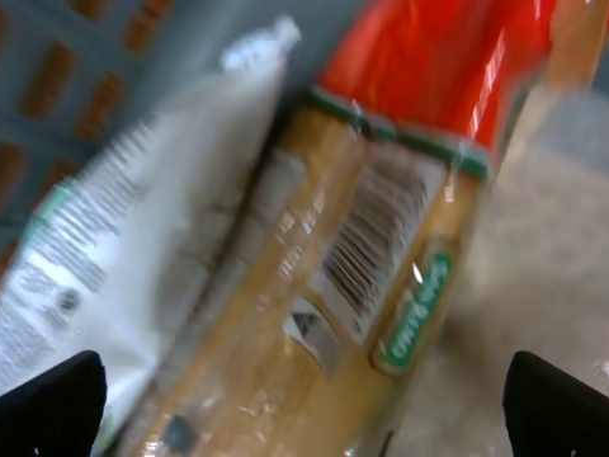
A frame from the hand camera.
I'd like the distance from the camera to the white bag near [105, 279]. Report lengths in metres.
about 0.123 metres
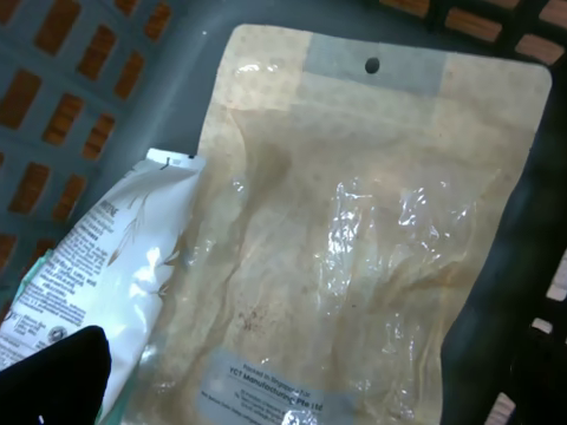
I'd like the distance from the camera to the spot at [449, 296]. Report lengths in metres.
about 0.188 metres
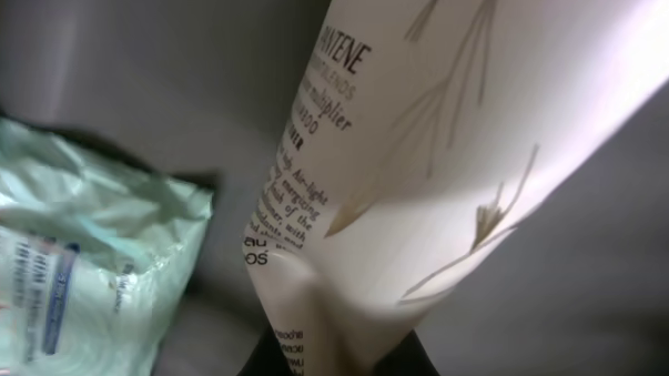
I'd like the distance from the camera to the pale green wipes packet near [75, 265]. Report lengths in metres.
about 0.117 metres
